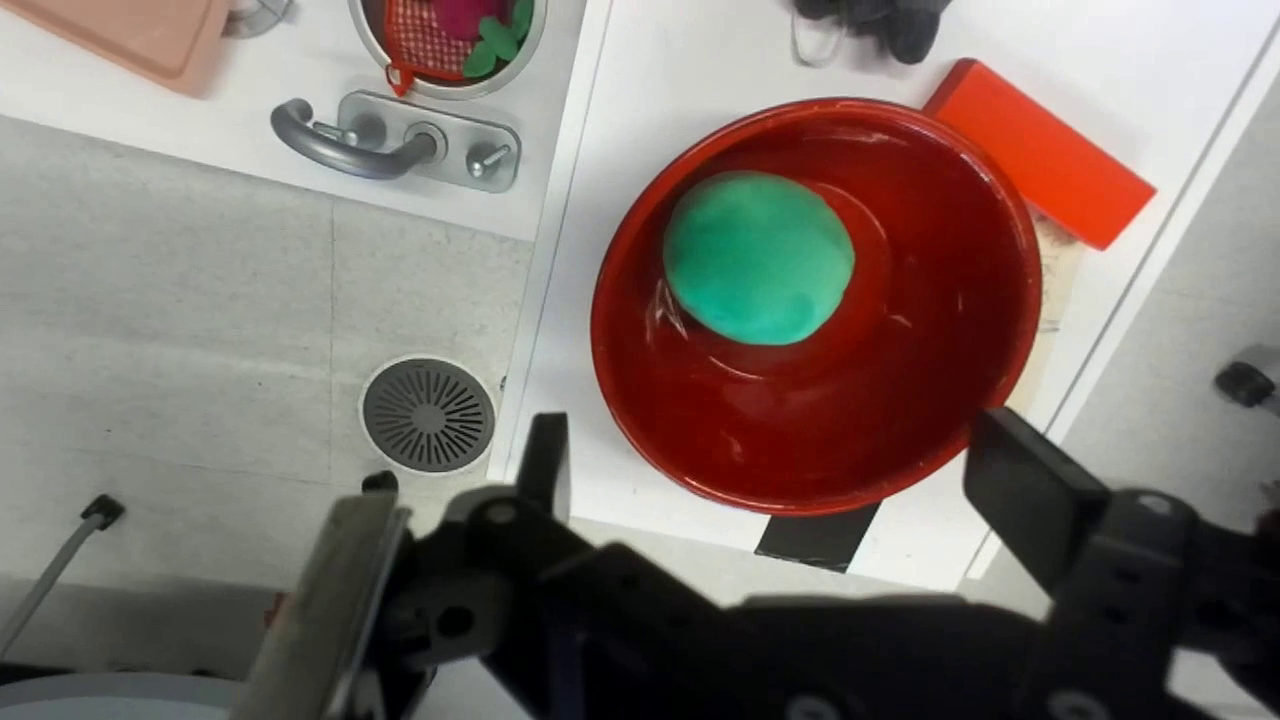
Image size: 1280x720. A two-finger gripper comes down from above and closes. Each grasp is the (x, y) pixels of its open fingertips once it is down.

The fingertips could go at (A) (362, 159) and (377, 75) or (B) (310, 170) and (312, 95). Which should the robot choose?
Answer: B

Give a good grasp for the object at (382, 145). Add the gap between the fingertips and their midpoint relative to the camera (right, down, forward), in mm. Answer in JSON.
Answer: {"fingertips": [[315, 98], [354, 188]], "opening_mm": 66, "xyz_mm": [-219, -156, 532]}

